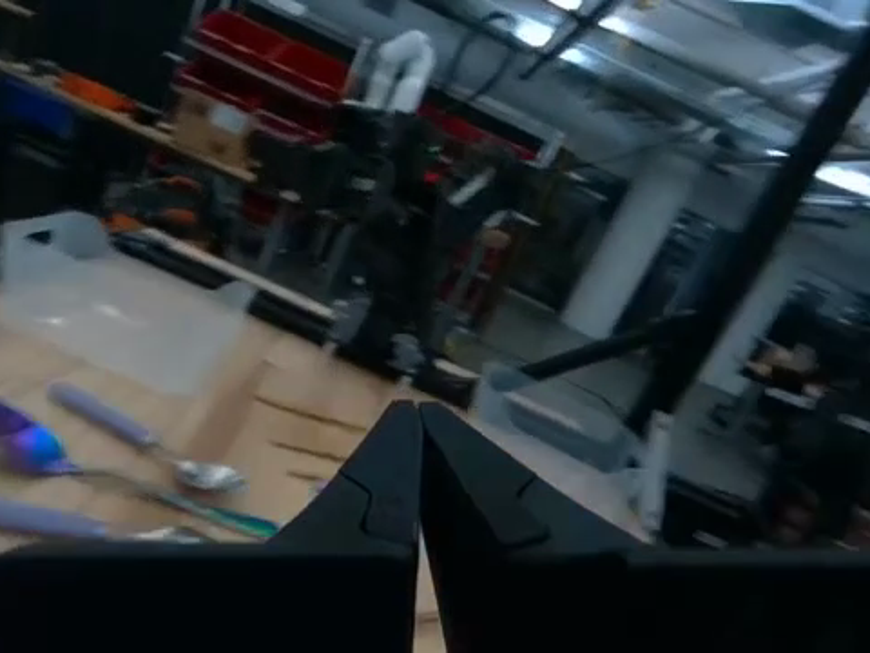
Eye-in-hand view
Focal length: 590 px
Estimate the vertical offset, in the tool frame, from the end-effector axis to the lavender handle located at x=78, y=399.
Down by 0.140 m

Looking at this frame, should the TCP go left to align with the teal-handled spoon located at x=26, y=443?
Yes

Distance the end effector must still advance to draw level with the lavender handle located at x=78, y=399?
Roughly 0.292 m

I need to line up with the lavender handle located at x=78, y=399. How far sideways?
Left by 0.227 m

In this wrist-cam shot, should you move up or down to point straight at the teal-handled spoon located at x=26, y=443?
Down

